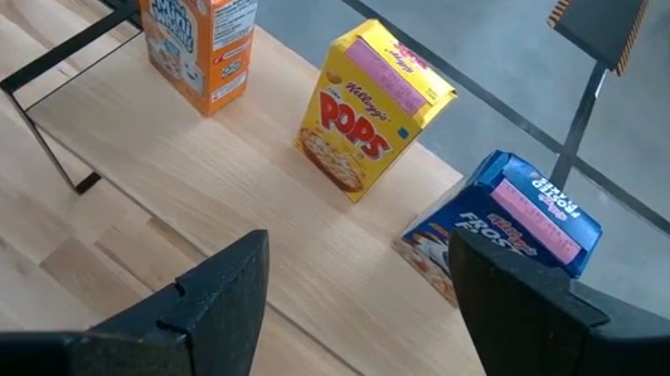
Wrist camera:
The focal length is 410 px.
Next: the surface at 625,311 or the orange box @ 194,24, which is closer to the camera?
The surface at 625,311.
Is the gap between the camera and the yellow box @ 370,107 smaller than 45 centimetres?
Yes.
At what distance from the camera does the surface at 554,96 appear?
205.7 centimetres.
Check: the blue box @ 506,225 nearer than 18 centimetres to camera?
No.
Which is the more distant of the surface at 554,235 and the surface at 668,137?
The surface at 668,137.
